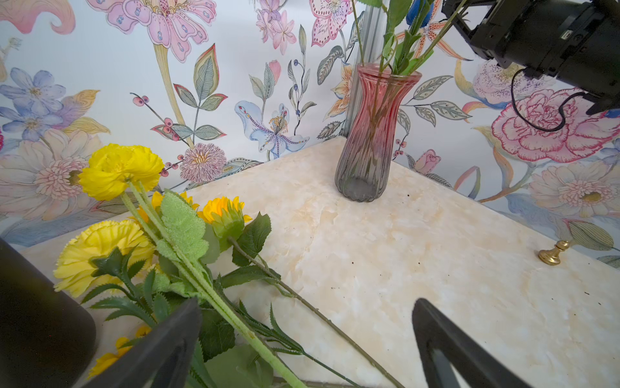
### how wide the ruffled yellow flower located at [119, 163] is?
approx. 4.7 centimetres

